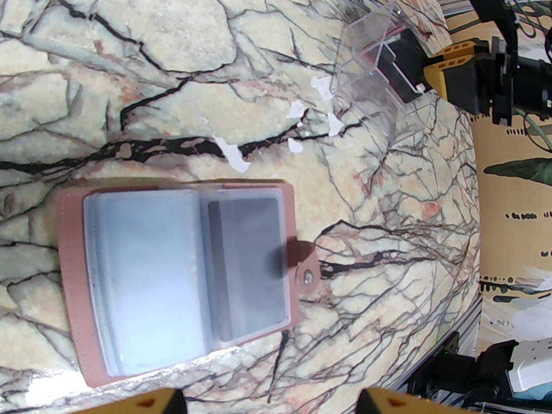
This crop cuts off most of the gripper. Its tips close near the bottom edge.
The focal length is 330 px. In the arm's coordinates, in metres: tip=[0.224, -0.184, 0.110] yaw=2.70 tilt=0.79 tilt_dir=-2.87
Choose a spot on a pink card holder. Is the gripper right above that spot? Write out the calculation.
Pink card holder: pixel (70, 254)
Where the gripper would land: (149, 327)
Error right in the image ~ -0.041 m
Error up in the image ~ 0.039 m
Image right, in the arm's axes = (cos(yaw), sin(yaw)) = (cos(2.70), sin(2.70)) = (-0.904, 0.427)
Image up, in the arm's axes = (-sin(yaw), cos(yaw)) = (-0.427, -0.904)
Move = error right * image right + error up * image up = -0.041 * (-0.904, 0.427) + 0.039 * (-0.427, -0.904) = (0.020, -0.053) m
Goal = tip + move = (0.224, -0.184) + (0.020, -0.053) = (0.244, -0.237) m
Length of the move = sqrt(0.020**2 + (-0.053)**2) = 0.057 m
Lined up (within 0.02 m)? 0.057 >= 0.02, so no
